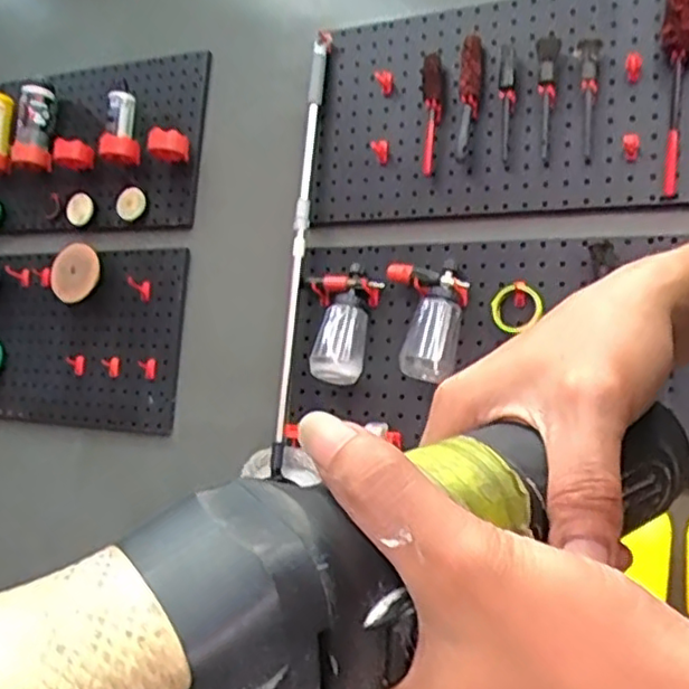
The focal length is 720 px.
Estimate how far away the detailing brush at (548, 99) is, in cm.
136.0
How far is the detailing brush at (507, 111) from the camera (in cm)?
139.3
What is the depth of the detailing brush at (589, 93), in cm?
132.7
